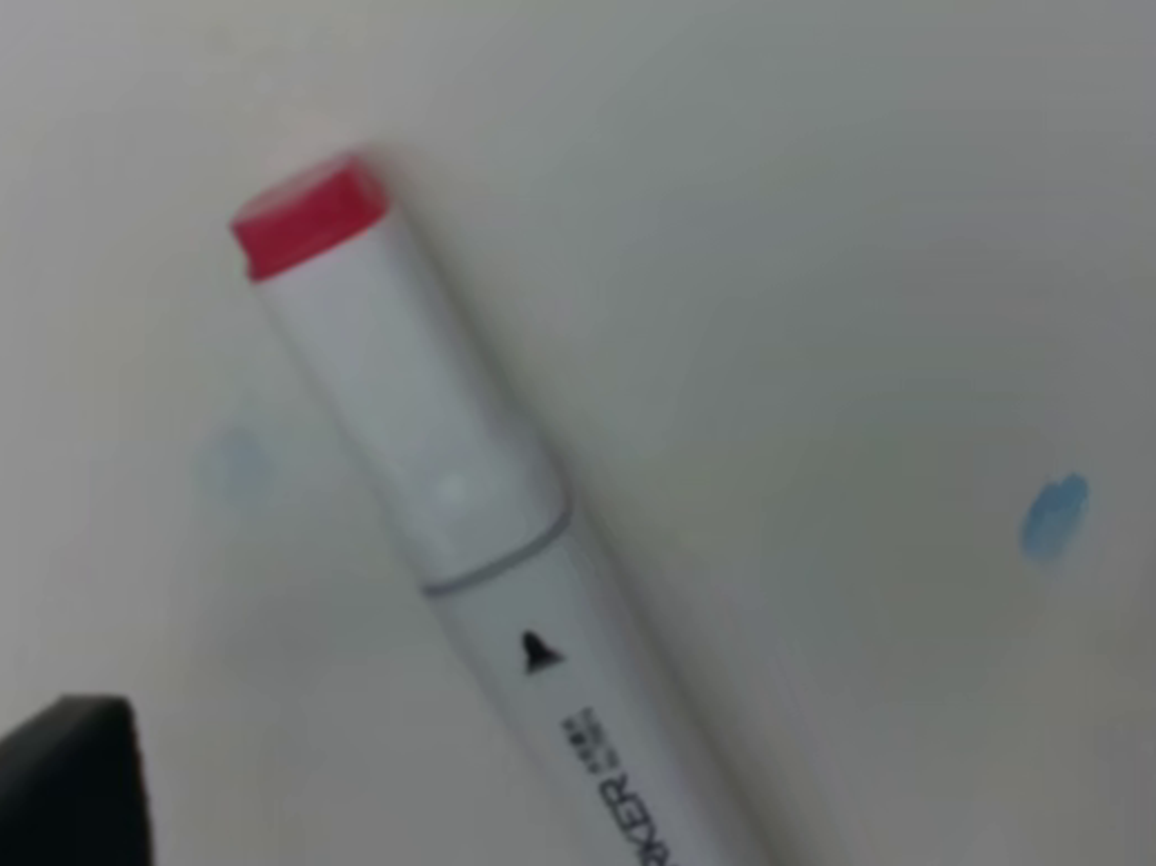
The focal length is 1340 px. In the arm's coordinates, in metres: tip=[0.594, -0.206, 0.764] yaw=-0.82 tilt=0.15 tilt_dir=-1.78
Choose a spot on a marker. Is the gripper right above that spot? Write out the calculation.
Marker: at (520, 584)
Going straight down, the gripper lands at: (629, 543)
Error right in the picture ≈ -0.012 m
Error up in the picture ≈ 0.002 m
Picture right, in the arm's axes = (cos(yaw), sin(yaw)) = (cos(-0.82), sin(-0.82)) = (0.682, -0.731)
Picture up, in the arm's axes = (-sin(yaw), cos(yaw)) = (0.731, 0.682)
Move = error right × picture right + error up × picture up = -0.012 × (0.682, -0.731) + 0.002 × (0.731, 0.682) = (-0.007, 0.010) m
Target = tip + move = (0.594, -0.206) + (-0.007, 0.010) = (0.587, -0.196) m
Length of the move = √((-0.007)² + 0.010²) = 0.012 m
Lined up (within 0.02 m)? 0.012 < 0.02, so yes
